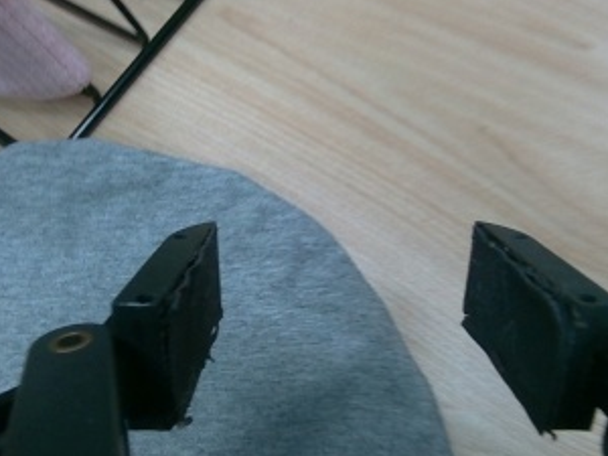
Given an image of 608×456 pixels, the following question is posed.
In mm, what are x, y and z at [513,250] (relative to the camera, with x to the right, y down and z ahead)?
(39, 4, 82)

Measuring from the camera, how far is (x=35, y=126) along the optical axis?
6.71 inches

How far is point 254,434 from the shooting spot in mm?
129

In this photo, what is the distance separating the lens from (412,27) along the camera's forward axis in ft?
0.60

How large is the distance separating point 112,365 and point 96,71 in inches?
6.04

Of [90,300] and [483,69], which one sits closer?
[90,300]

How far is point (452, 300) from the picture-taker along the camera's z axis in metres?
0.15

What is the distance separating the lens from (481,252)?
9.0 centimetres

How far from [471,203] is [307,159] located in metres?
0.06

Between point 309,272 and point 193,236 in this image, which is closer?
point 193,236

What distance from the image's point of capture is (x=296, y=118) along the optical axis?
16.9 cm

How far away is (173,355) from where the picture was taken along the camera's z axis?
0.07 m

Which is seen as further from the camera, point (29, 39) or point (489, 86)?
point (489, 86)

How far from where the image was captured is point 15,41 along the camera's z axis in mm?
142

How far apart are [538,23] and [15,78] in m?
0.20

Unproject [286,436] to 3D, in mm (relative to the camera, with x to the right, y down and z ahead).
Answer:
(-5, 61, 128)

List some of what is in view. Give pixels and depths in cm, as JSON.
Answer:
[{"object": "grey hat", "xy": [31, 276], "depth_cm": 14.8}]

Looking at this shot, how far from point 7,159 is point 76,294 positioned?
0.05 meters
